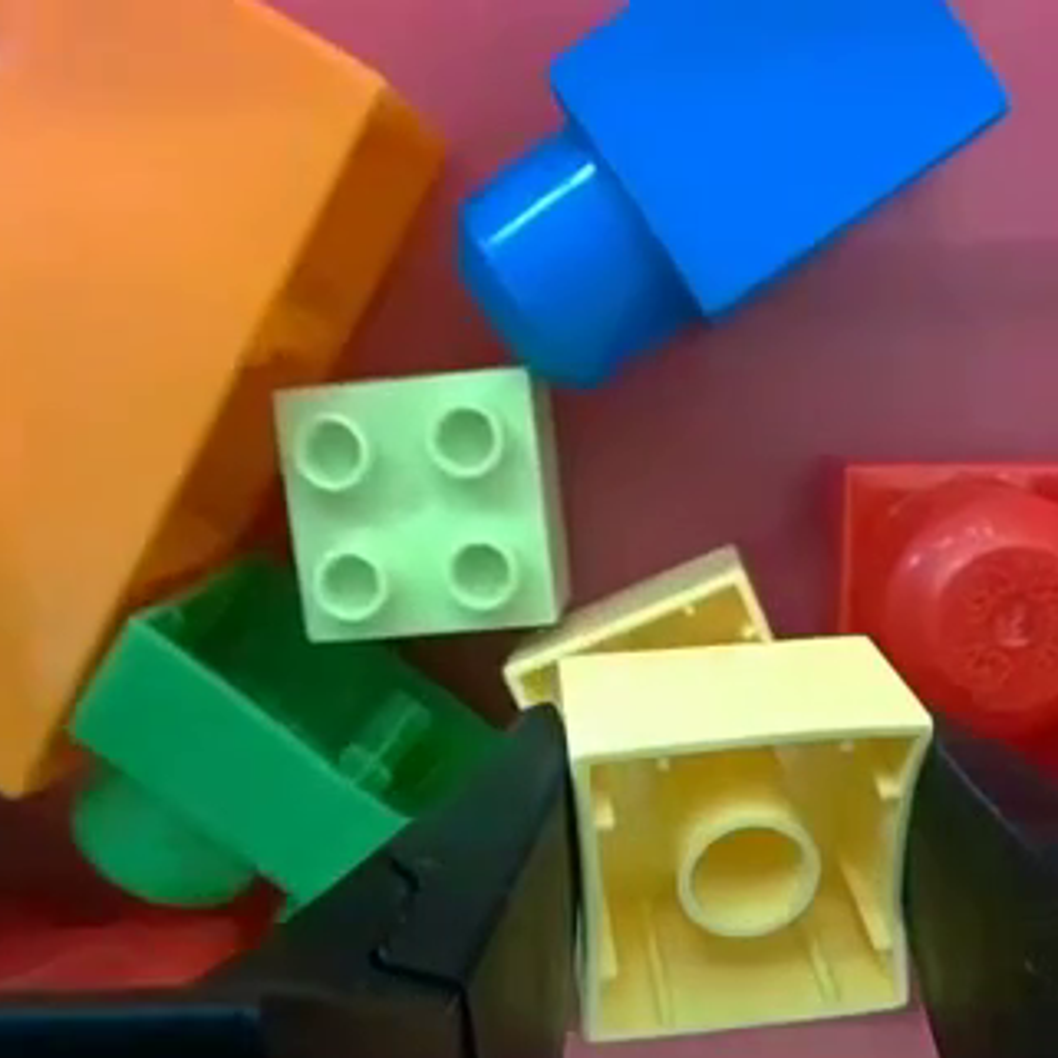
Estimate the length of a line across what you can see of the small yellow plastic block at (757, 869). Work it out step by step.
Actual size ≈ 3.6 cm
Edges: (741, 644), (768, 1022)
Apparent size = √((768 − 741)² + (1022 − 644)²) = 379 px
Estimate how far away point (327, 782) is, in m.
0.131
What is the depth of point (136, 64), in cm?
11.3
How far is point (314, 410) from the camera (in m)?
0.123
